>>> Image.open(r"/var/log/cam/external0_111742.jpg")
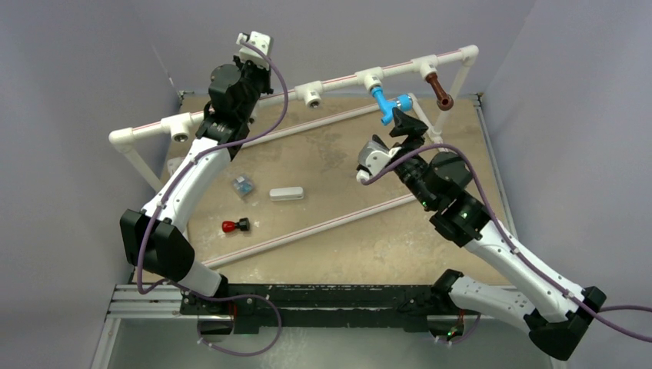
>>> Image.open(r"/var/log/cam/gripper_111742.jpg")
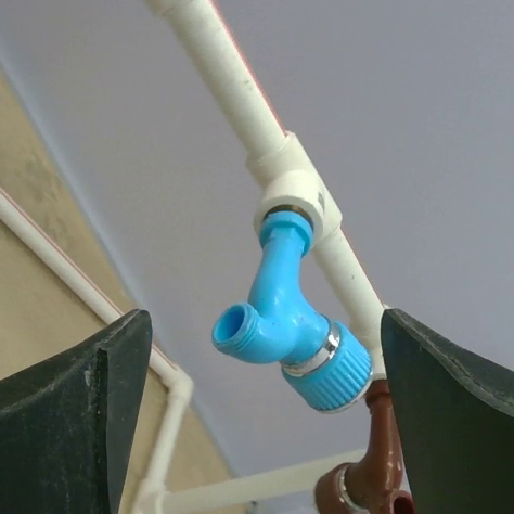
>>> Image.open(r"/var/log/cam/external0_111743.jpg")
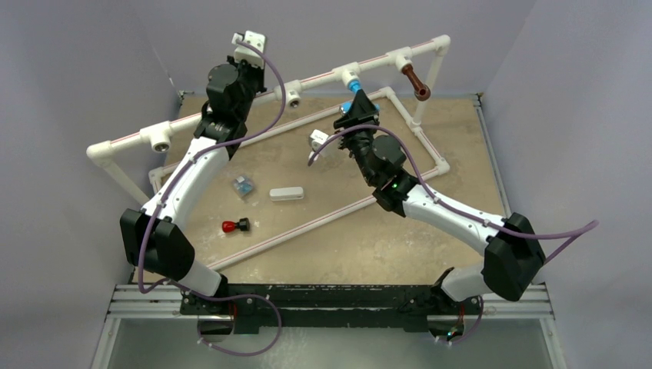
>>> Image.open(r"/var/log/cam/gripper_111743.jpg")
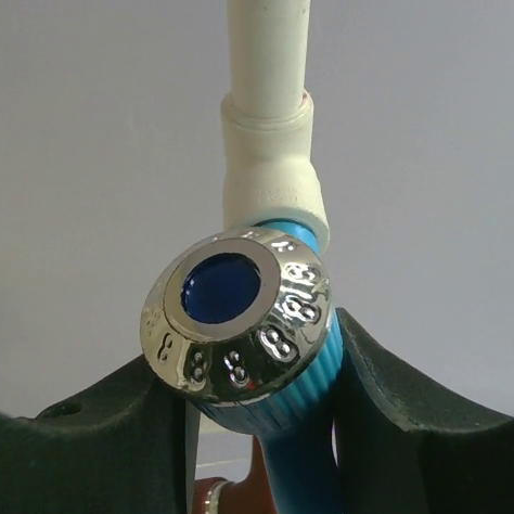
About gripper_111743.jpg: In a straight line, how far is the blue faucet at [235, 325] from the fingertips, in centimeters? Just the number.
6.5
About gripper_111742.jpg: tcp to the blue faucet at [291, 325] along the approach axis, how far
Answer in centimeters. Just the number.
2.0
